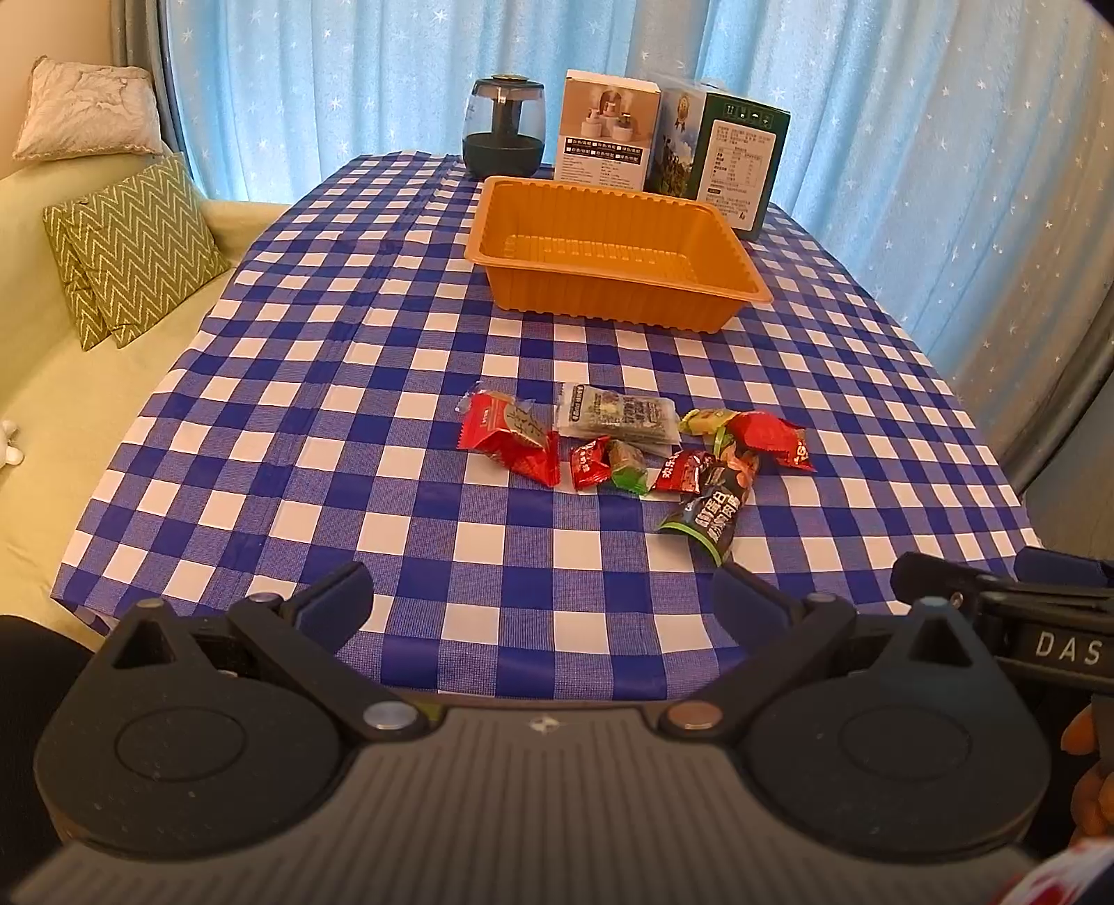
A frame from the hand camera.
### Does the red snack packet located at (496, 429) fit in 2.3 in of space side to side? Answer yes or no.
Yes.

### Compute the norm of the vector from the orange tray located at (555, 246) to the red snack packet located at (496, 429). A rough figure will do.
Best guess: 13 in.

